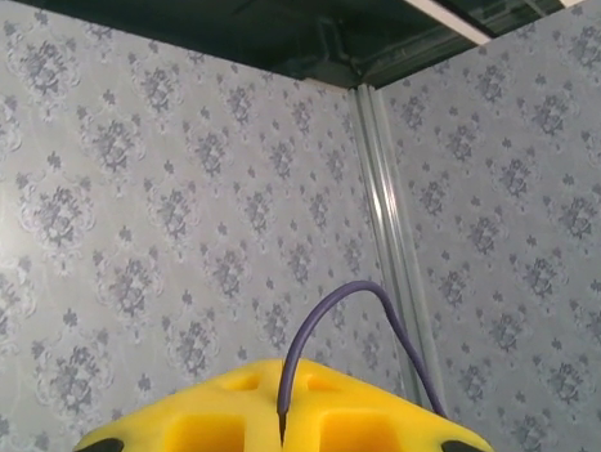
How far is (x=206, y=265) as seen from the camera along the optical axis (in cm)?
50.8

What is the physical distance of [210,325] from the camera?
49.7 cm

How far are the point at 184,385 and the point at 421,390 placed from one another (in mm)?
398

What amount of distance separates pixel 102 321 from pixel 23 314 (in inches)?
2.49

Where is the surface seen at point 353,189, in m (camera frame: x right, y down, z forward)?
(0.076, -0.053, 0.740)

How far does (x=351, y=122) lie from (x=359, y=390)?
0.721 m

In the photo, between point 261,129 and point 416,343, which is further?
point 416,343

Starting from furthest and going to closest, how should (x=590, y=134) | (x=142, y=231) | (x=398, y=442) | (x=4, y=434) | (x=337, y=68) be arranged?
1. (x=337, y=68)
2. (x=590, y=134)
3. (x=142, y=231)
4. (x=4, y=434)
5. (x=398, y=442)

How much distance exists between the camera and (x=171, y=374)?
1.490 feet

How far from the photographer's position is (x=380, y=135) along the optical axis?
0.767 m

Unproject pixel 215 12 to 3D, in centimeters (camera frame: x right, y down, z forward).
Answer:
(-59.1, -148.4, 340.4)

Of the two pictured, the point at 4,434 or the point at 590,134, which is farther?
the point at 590,134

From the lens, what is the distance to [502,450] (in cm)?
68.9

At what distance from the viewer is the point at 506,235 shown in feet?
2.208

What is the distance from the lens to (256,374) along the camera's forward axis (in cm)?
8.4

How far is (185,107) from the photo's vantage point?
0.525m

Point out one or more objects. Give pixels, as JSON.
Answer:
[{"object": "dark cable", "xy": [349, 290]}]

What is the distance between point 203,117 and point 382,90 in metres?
0.339
